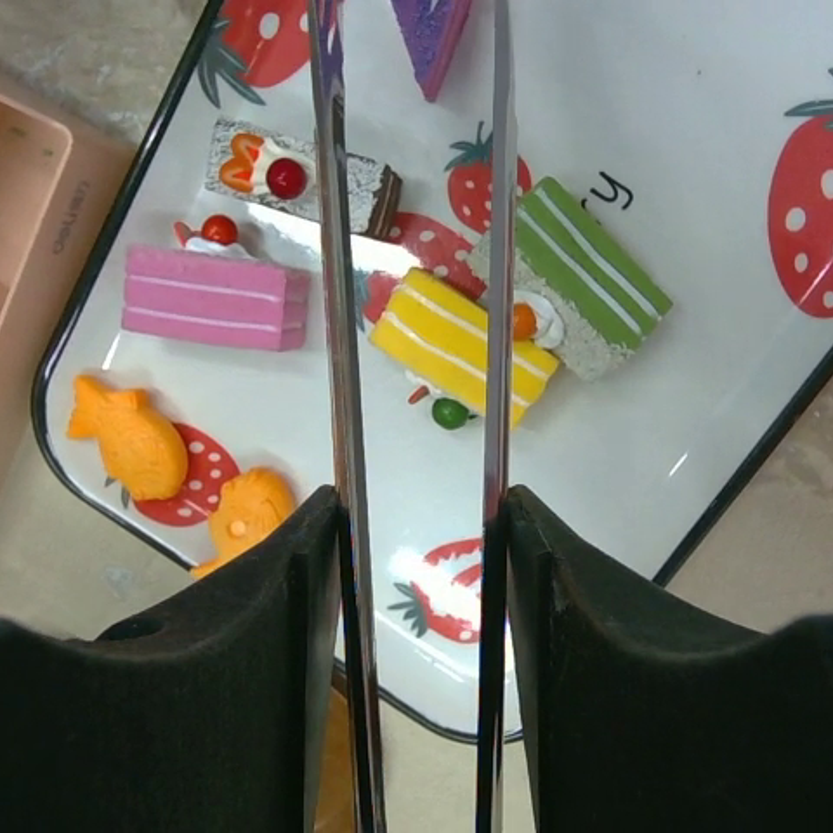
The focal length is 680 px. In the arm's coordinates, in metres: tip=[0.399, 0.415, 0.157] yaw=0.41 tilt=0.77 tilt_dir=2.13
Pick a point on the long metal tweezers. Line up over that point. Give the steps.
Long metal tweezers: at (356, 589)
Going straight down, the gripper lands at: (468, 425)
Gap right in the picture ≈ -0.010 m
Gap up in the picture ≈ -0.012 m
Picture right, in the arm's axes = (cos(yaw), sin(yaw)) = (cos(0.41), sin(0.41)) = (0.917, 0.399)
Picture up, in the arm's axes = (-sin(yaw), cos(yaw)) = (-0.399, 0.917)
Move = gap right · picture right + gap up · picture up = -0.010 · (0.917, 0.399) + (-0.012) · (-0.399, 0.917) = (-0.004, -0.015) m
Target = tip + move = (0.399, 0.415) + (-0.004, -0.015) = (0.395, 0.400) m
Distance to move = √((-0.004)² + (-0.015)²) = 0.016 m
Lined up before the move (within 0.02 m)? 0.016 < 0.02, so yes
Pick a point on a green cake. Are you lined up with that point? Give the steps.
Green cake: at (608, 302)
Going straight down, the gripper lands at: (468, 425)
Gap right in the picture ≈ 0.049 m
Gap up in the picture ≈ 0.046 m
Picture right, in the arm's axes = (cos(yaw), sin(yaw)) = (cos(0.41), sin(0.41)) = (0.917, 0.399)
Picture up, in the arm's axes = (-sin(yaw), cos(yaw)) = (-0.399, 0.917)
Move = gap right · picture right + gap up · picture up = 0.049 · (0.917, 0.399) + 0.046 · (-0.399, 0.917) = (0.027, 0.062) m
Target = tip + move = (0.399, 0.415) + (0.027, 0.062) = (0.426, 0.477) m
Distance to move = √(0.027² + 0.062²) = 0.068 m
Lined up (within 0.02 m)? 0.068 ≥ 0.02, so no
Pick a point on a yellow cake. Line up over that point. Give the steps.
Yellow cake: at (429, 328)
Going straight down, the gripper lands at: (468, 425)
Gap right in the picture ≈ -0.013 m
Gap up in the picture ≈ 0.037 m
Picture right, in the arm's axes = (cos(yaw), sin(yaw)) = (cos(0.41), sin(0.41)) = (0.917, 0.399)
Picture up, in the arm's axes = (-sin(yaw), cos(yaw)) = (-0.399, 0.917)
Move = gap right · picture right + gap up · picture up = -0.013 · (0.917, 0.399) + 0.037 · (-0.399, 0.917) = (-0.027, 0.029) m
Target = tip + move = (0.399, 0.415) + (-0.027, 0.029) = (0.372, 0.444) m
Distance to move = √((-0.027)² + 0.029²) = 0.040 m
Lined up before the move (within 0.02 m)? 0.040 ≥ 0.02, so no
